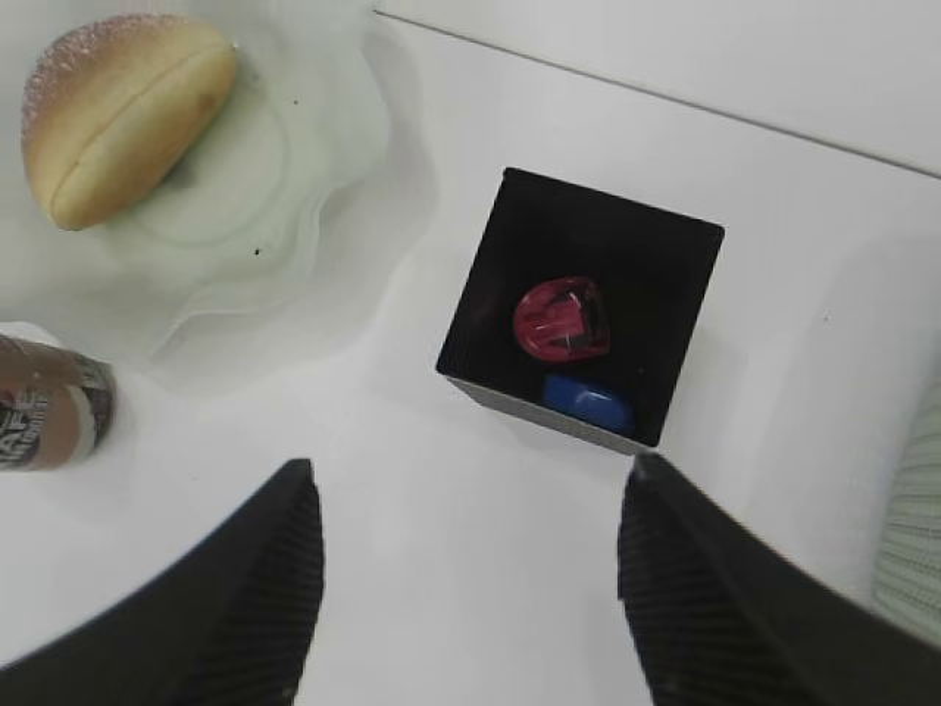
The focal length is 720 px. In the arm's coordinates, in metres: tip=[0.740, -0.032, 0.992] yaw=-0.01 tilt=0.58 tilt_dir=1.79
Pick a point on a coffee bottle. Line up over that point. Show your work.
Coffee bottle: pixel (44, 419)
Spot straight below the gripper: (526, 441)
Offset right in the picture ≈ -0.201 m
Offset up in the picture ≈ 0.013 m
Picture right, in the arm's axes = (cos(yaw), sin(yaw)) = (cos(-0.01), sin(-0.01)) = (1.000, -0.010)
Picture up, in the arm's axes = (-sin(yaw), cos(yaw)) = (0.010, 1.000)
Move = offset right * picture right + offset up * picture up = -0.201 * (1.000, -0.010) + 0.013 * (0.010, 1.000) = (-0.201, 0.015) m
Goal = tip + move = (0.740, -0.032) + (-0.201, 0.015) = (0.539, -0.017) m
Distance to move = sqrt((-0.201)^2 + 0.015^2) = 0.202 m
Lined up already (within 0.02 m)? 0.202 >= 0.02, so no
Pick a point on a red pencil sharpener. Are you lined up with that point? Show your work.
Red pencil sharpener: pixel (559, 318)
Spot straight below the gripper: (526, 441)
Offset right in the picture ≈ 0.016 m
Offset up in the picture ≈ 0.051 m
Picture right, in the arm's axes = (cos(yaw), sin(yaw)) = (cos(-0.01), sin(-0.01)) = (1.000, -0.010)
Picture up, in the arm's axes = (-sin(yaw), cos(yaw)) = (0.010, 1.000)
Move = offset right * picture right + offset up * picture up = 0.016 * (1.000, -0.010) + 0.051 * (0.010, 1.000) = (0.017, 0.051) m
Goal = tip + move = (0.740, -0.032) + (0.017, 0.051) = (0.757, 0.019) m
Distance to move = sqrt(0.017^2 + 0.051^2) = 0.054 m
Lined up (within 0.02 m)? 0.054 >= 0.02, so no
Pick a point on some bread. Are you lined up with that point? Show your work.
Bread: pixel (125, 111)
Spot straight below the gripper: (526, 441)
Offset right in the picture ≈ -0.174 m
Offset up in the picture ≈ 0.149 m
Picture right, in the arm's axes = (cos(yaw), sin(yaw)) = (cos(-0.01), sin(-0.01)) = (1.000, -0.010)
Picture up, in the arm's axes = (-sin(yaw), cos(yaw)) = (0.010, 1.000)
Move = offset right * picture right + offset up * picture up = -0.174 * (1.000, -0.010) + 0.149 * (0.010, 1.000) = (-0.173, 0.151) m
Goal = tip + move = (0.740, -0.032) + (-0.173, 0.151) = (0.567, 0.119) m
Distance to move = sqrt((-0.173)^2 + 0.151^2) = 0.230 m
Lined up (within 0.02 m)? 0.230 >= 0.02, so no
